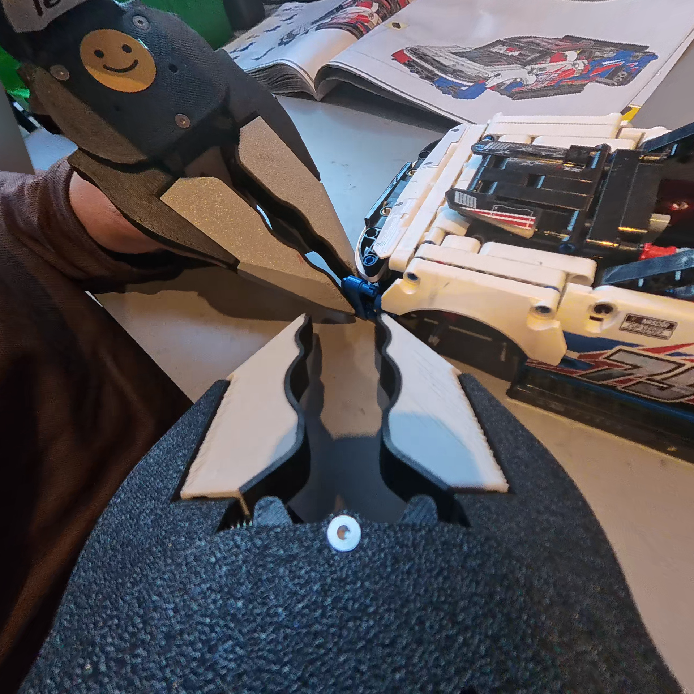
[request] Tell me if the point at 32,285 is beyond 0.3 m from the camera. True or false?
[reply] false
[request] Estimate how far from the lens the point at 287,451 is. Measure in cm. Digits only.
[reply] 7
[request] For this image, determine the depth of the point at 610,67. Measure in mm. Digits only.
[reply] 215
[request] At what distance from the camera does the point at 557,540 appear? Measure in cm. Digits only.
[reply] 5
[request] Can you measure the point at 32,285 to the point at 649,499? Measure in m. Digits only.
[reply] 0.34
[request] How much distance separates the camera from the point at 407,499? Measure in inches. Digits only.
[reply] 3
